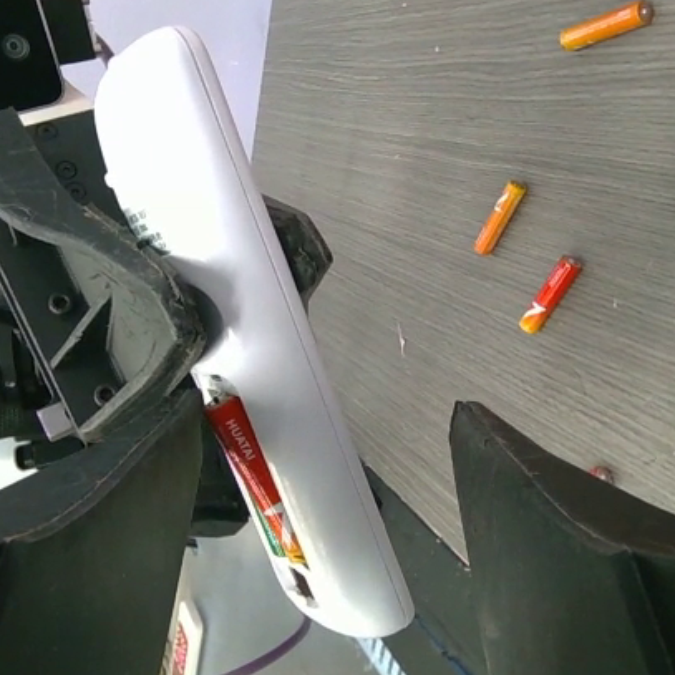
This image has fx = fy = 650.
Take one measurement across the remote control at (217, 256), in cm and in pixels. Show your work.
True size ~ 13.5 cm
Edge pixels: (128, 47), (380, 636)
Size in the image = sqrt((380 - 128)**2 + (636 - 47)**2) = 641 px
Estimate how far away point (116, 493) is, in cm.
9.0
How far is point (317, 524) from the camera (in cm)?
14.0
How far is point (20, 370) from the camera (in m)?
0.256
